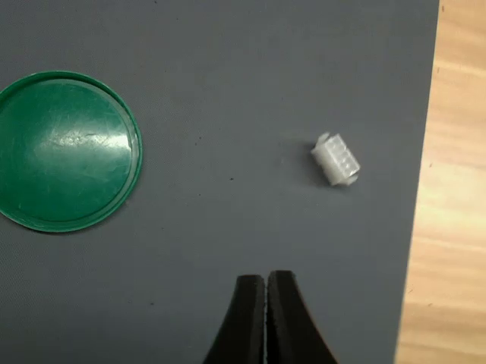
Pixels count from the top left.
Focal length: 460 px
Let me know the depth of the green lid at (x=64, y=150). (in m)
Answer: 0.252 m
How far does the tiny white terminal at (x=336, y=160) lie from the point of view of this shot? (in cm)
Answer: 25.2 cm
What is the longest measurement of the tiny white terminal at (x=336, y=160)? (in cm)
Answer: 3.2 cm
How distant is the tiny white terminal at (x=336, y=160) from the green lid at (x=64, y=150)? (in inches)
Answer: 5.8 in
